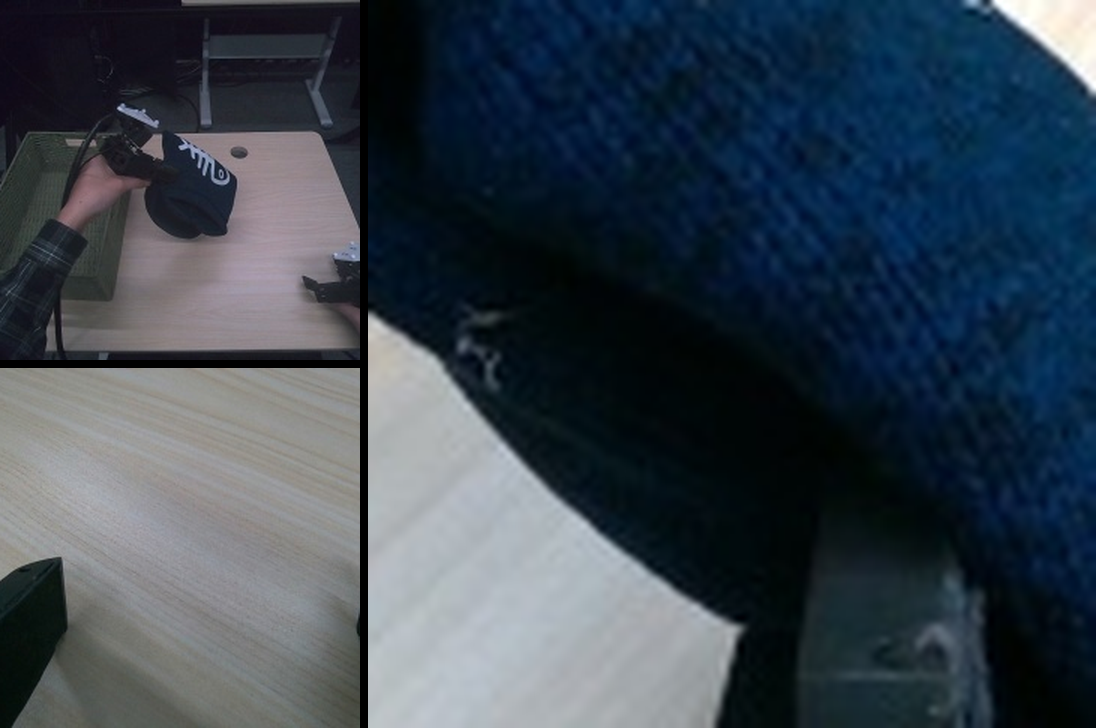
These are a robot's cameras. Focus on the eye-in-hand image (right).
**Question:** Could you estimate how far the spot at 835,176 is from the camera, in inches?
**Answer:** 3.4 in

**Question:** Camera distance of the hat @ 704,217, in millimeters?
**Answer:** 87 mm

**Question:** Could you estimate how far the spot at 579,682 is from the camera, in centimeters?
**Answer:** 33.0 cm

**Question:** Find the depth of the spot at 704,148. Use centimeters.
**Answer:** 8.7 cm

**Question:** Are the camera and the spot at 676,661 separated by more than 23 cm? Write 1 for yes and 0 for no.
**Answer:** 1

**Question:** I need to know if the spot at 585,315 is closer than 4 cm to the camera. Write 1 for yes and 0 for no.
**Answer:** 0

